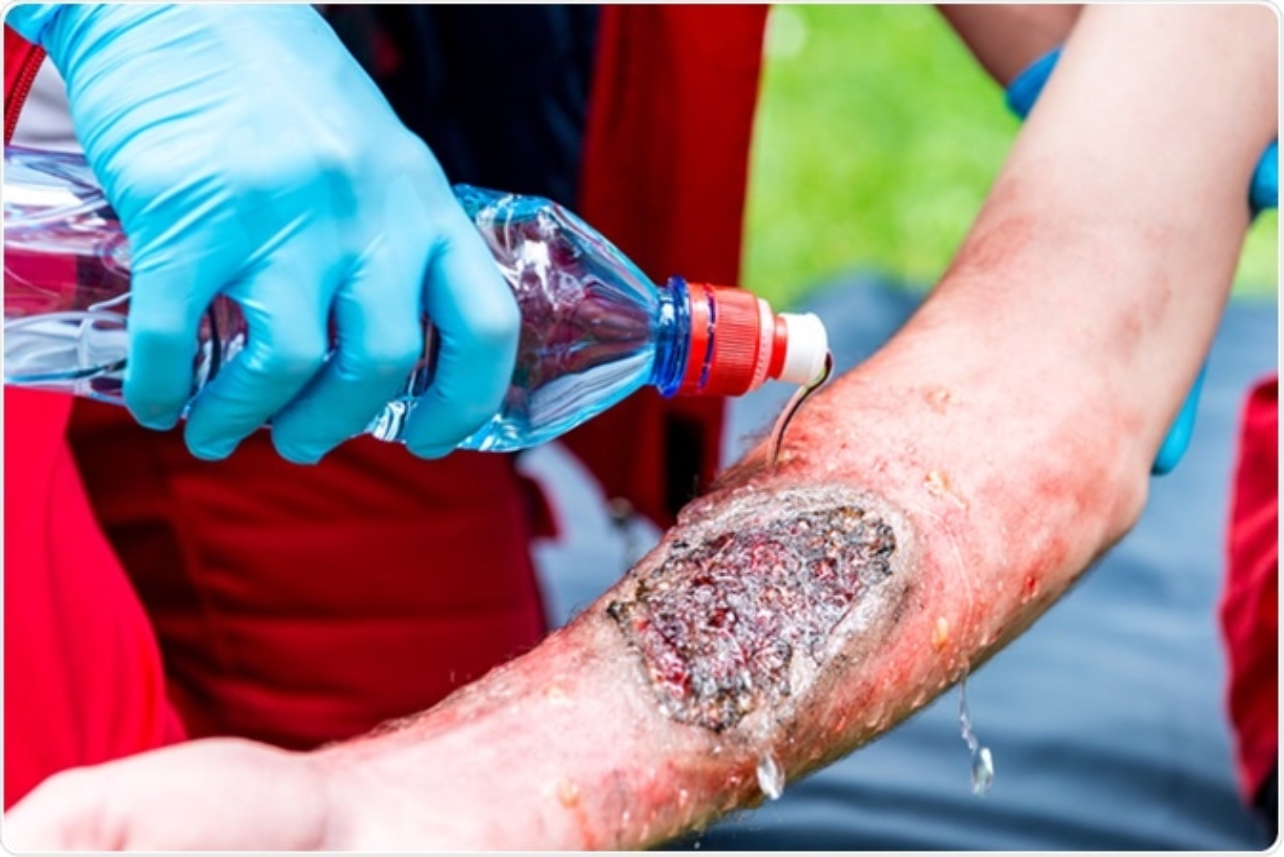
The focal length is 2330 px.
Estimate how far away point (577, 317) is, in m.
0.650
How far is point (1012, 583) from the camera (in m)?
0.656
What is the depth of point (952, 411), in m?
0.673
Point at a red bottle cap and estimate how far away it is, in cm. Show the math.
Position in the image: (746, 342)
Edges: (691, 336), (827, 352)
Apparent size = sqrt((827 - 691)**2 + (352 - 336)**2) = 137 px
True size ~ 3.6 cm
Depth = focal length * true size / apparent size = 2330 * 3.6 / 137 = 61.2 cm
